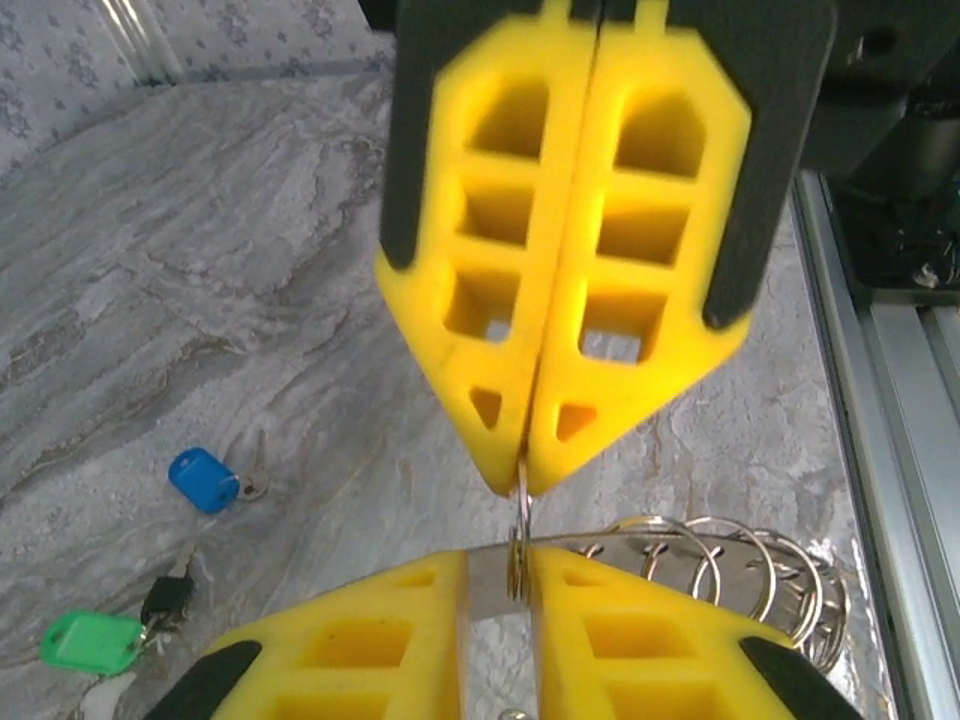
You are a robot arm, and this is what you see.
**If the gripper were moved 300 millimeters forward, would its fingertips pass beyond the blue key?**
Yes.

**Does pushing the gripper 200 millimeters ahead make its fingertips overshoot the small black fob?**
Yes.

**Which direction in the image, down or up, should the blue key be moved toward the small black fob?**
Down.

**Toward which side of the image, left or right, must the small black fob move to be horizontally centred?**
Right.

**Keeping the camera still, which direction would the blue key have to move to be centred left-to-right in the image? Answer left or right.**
Right.

